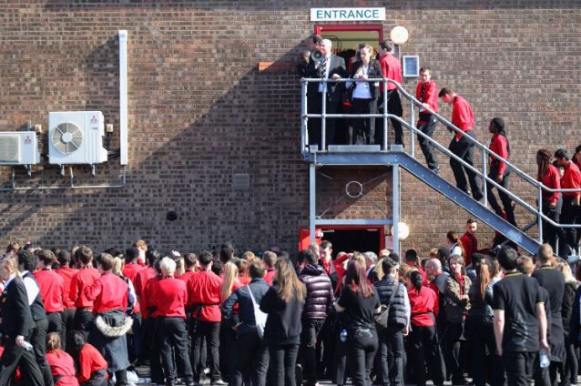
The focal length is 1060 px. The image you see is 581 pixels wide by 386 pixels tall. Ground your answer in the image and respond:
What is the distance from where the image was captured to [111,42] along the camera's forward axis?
18.7 m

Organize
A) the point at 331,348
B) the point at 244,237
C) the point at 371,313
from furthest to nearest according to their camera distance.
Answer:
the point at 244,237 → the point at 331,348 → the point at 371,313

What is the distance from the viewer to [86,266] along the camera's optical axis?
14.2 meters

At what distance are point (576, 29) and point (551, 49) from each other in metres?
0.58

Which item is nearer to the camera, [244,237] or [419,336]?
[419,336]

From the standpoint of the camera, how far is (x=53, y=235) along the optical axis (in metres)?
18.5

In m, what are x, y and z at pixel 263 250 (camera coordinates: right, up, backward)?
(-0.47, -1.00, -18.47)

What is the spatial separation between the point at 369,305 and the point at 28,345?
3965 mm

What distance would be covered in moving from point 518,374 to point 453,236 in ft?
18.7

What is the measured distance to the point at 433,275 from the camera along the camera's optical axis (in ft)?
47.7

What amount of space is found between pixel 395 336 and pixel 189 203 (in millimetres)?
5937

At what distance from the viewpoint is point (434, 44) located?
1877 cm

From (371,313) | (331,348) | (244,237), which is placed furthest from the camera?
(244,237)

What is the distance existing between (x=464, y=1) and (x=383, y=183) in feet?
12.1

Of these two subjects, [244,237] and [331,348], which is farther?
[244,237]

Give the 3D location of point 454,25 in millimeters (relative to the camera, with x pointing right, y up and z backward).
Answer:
(2901, 2950, -18797)

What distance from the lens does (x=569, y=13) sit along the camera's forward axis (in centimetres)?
1884

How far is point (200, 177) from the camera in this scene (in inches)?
731

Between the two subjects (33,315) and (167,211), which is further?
(167,211)

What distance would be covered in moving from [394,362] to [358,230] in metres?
6.85

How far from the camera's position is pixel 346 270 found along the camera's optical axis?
489 inches

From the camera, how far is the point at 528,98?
61.6 ft

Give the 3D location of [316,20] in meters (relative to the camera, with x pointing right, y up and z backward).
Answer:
(0.46, 3.03, -18.69)
